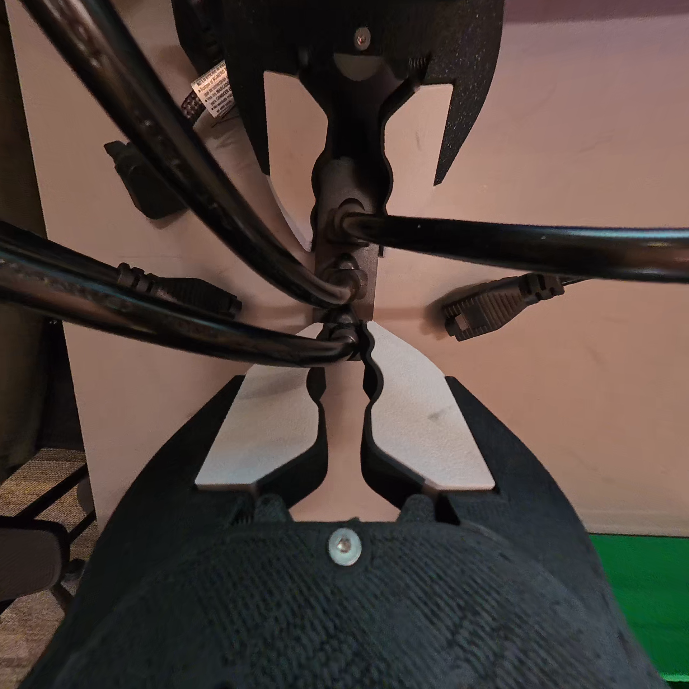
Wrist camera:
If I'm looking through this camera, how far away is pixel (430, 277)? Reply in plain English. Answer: The range from the camera to pixel (430, 277) is 20.3 cm.
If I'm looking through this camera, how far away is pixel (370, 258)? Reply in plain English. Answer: The range from the camera to pixel (370, 258) is 16.6 cm.
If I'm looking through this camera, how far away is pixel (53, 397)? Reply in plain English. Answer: The range from the camera to pixel (53, 397) is 24.4 cm.
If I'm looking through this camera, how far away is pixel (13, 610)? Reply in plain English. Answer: The range from the camera to pixel (13, 610) is 115.4 cm.
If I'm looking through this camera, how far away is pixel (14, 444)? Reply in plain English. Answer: The range from the camera to pixel (14, 444) is 23.1 cm.
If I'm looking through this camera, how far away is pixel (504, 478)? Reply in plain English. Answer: The range from the camera to pixel (504, 478) is 6.5 cm.
